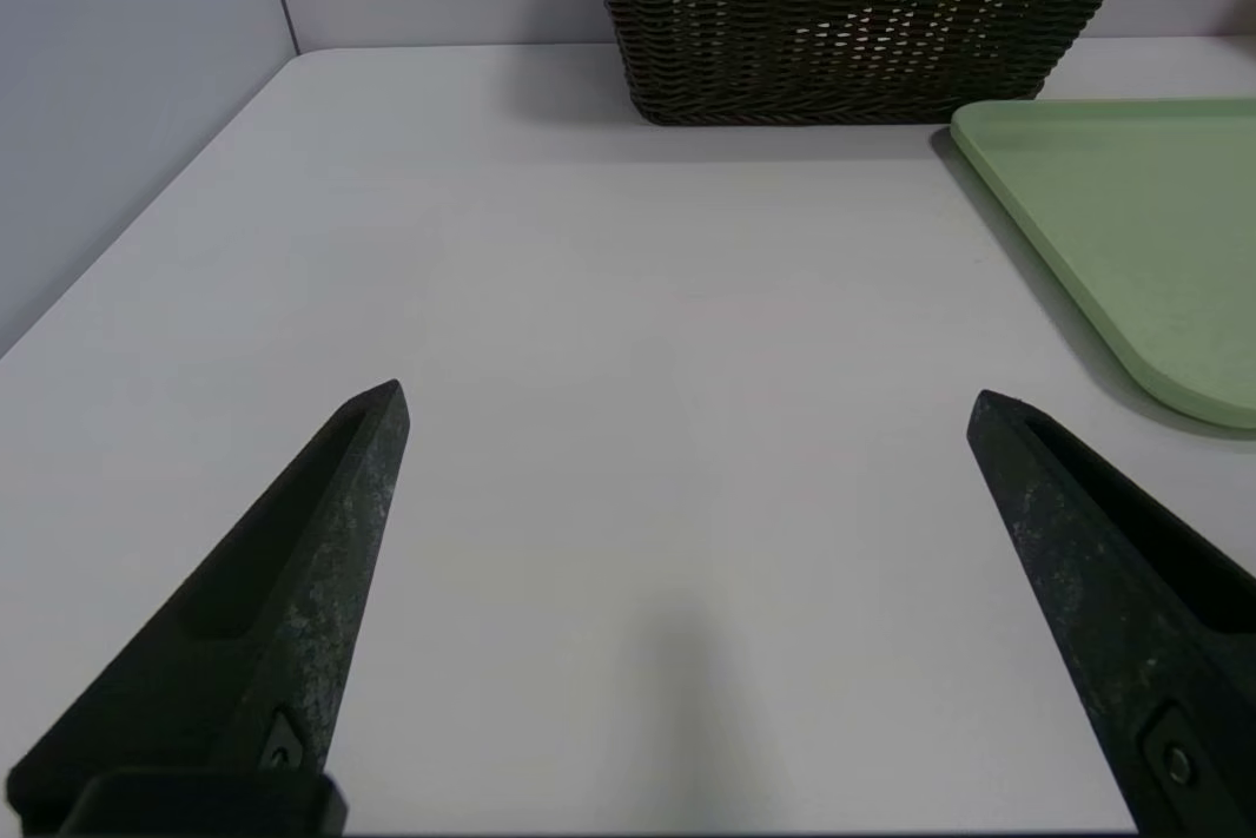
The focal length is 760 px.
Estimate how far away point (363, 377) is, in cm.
28.1
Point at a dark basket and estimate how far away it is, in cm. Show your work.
Location: (732, 60)
Edges: (623, 61), (1056, 61)
Apparent span = 1056 - 623 = 433 px
True span: about 24.1 cm
Distance from the camera = focal length * true span / apparent span = 760 * 24.1 / 433 = 42.3 cm
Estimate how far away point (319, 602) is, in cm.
8.4
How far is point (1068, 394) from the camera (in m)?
0.265
